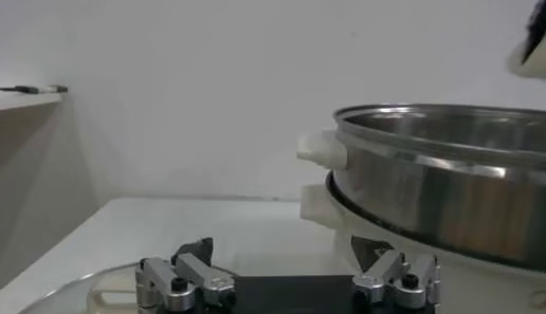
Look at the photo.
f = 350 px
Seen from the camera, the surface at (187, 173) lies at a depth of 72.3 cm.
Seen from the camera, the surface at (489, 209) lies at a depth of 22.4 cm.
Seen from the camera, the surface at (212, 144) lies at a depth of 70.6 cm.
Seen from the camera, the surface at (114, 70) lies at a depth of 67.8 cm.
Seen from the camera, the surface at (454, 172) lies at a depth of 23.2 cm.
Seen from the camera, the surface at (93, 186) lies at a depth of 73.8 cm.
